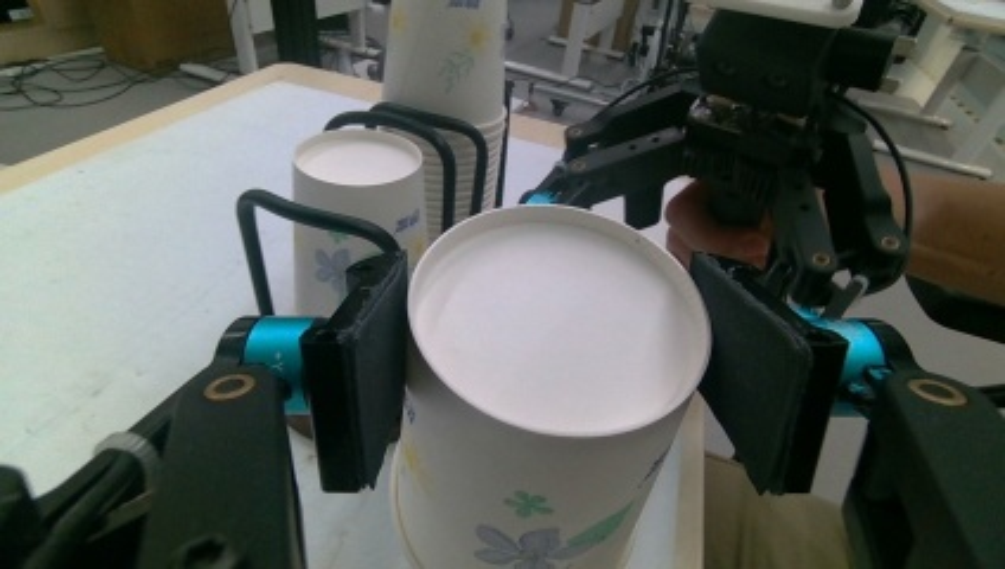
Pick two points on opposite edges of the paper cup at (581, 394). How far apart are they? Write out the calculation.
Actual span: about 4.6 cm
Edges: (408, 379), (685, 404)
Span in the image = sqrt((685 - 408)^2 + (404 - 379)^2) = 278 px
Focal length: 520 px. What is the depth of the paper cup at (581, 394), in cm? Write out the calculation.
Distance from the camera = focal length * actual span / span in the image = 520 * 4.6 / 278 = 8.6 cm
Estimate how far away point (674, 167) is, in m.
0.214
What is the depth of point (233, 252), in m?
0.360
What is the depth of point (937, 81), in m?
2.943
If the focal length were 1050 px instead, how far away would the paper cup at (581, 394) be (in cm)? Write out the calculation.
Distance from the camera = focal length * actual span / span in the image = 1050 * 4.6 / 278 = 17.4 cm
